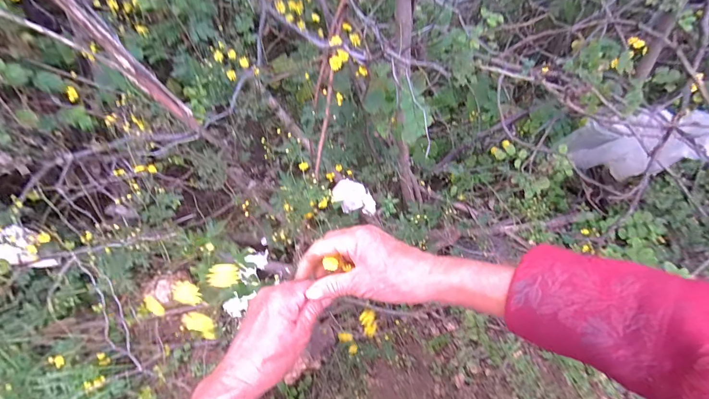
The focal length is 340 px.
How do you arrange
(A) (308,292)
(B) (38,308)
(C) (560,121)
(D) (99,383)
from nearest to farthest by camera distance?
(A) (308,292) < (D) (99,383) < (B) (38,308) < (C) (560,121)

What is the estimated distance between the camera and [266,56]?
2.018ft

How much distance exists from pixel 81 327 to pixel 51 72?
39.3cm

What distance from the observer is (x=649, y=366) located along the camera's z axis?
216 millimetres

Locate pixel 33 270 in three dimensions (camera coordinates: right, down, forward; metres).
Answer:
(-0.531, 0.118, 0.559)

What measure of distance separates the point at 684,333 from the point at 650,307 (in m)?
0.020

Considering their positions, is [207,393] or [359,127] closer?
[207,393]

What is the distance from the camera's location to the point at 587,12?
771 millimetres

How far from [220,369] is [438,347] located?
1.422 feet

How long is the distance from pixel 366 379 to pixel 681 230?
26.36 inches

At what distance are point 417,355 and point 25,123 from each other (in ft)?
2.288

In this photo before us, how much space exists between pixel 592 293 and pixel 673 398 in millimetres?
74

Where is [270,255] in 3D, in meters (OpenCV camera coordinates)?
(-0.161, 0.107, 0.651)

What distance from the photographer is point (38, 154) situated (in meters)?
0.514

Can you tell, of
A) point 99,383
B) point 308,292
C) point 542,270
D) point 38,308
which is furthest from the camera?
point 38,308

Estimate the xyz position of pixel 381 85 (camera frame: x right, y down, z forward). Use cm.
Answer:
(4.3, -18.1, 53.9)

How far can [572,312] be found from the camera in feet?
0.776

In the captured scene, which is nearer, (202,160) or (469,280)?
(469,280)

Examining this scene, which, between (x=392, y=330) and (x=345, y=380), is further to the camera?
(x=392, y=330)

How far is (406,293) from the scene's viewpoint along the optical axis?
0.937 feet

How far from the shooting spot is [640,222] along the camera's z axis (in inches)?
26.40

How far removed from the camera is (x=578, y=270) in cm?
24.7

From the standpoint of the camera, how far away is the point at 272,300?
31.1 centimetres
